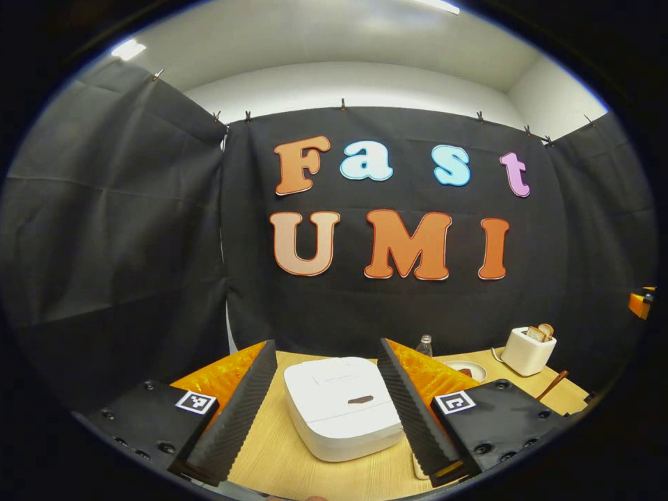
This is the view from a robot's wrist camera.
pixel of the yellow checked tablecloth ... Yellow checked tablecloth not found.
the white rice cooker at column 344, row 408 depth value ... 10.8 in.
point column 186, row 133 distance from lens ... 27.5 in.
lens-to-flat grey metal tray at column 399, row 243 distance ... No flat grey metal tray in view.
pixel of the shallow plate ... column 479, row 373
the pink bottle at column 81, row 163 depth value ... No pink bottle in view.
